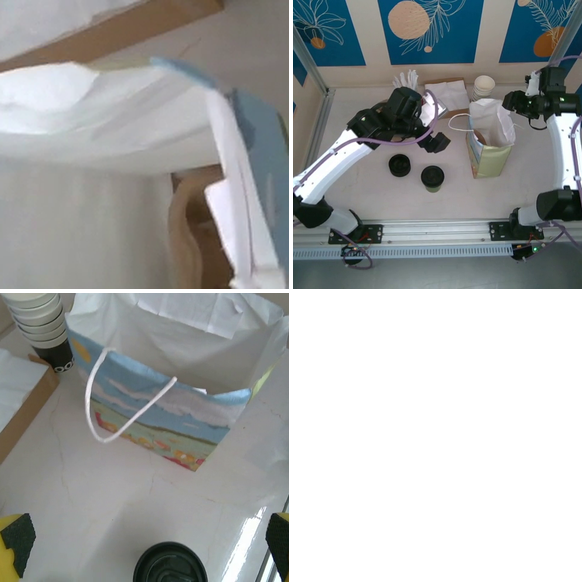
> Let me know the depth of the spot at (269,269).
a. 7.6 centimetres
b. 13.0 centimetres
b
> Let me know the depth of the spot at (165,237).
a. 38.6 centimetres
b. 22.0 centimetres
a
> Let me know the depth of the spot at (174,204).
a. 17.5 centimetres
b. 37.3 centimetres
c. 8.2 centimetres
b
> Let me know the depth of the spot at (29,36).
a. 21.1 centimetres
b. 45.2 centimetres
b
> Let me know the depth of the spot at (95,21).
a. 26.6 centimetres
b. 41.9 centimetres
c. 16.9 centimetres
b
